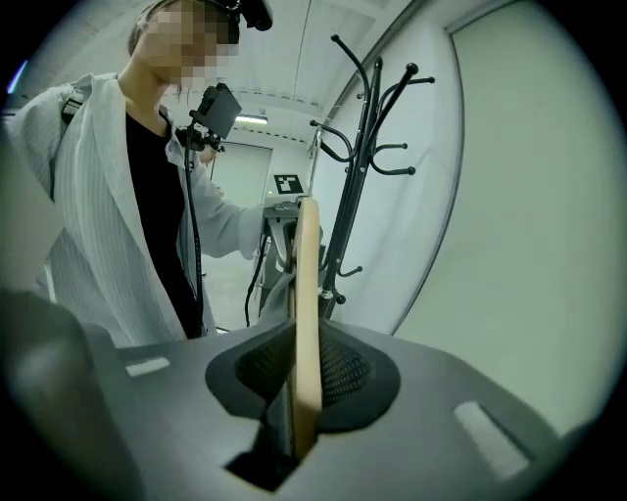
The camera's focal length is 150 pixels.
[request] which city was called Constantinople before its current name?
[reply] Istanbul
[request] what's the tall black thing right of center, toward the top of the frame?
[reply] It's a black coat rack with curved hooks.
[request] Order the spot at column 298, row 189 and the spot at column 446, row 309 by distance to the camera: which is closest?
[reply] The spot at column 298, row 189
[request] How much deeper does the spot at column 448, row 267 sit in the image than the coat rack seen at column 358, row 147? Roughly is fine.
[reply] 142mm
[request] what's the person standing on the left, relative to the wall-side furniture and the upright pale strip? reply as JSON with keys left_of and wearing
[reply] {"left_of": ["coat rack", "upright pale strip"], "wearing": ["light striped overshirt", "black top"]}
[request] Looking at this photo, is the spot at column 383, row 189 or the spot at column 276, row 199 farther from where the picture was taken?
[reply] The spot at column 383, row 189
[request] So how far is the coat rack seen at column 358, row 147 from the spot at column 378, row 214? Roughly is fine.
[reply] 499mm
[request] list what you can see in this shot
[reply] A person in a light striped shirt and black top, a coat rack, an upright pale board-like piece, a black-and-white square marker, a dark gripper, white walls and a ceiling light.
